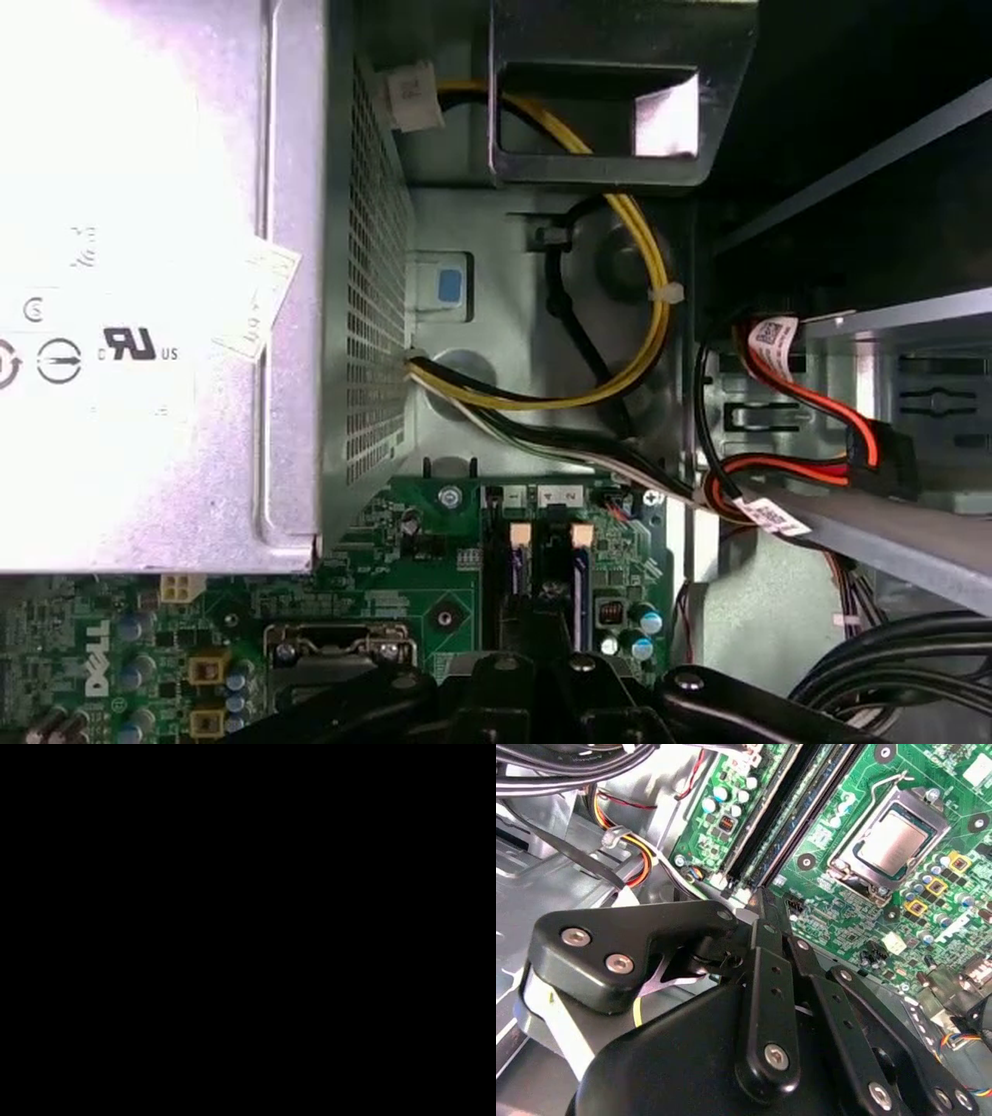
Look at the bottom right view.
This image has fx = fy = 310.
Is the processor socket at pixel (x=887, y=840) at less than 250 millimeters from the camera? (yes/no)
Yes.
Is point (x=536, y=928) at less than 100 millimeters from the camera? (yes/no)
Yes.
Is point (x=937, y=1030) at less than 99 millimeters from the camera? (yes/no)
No.
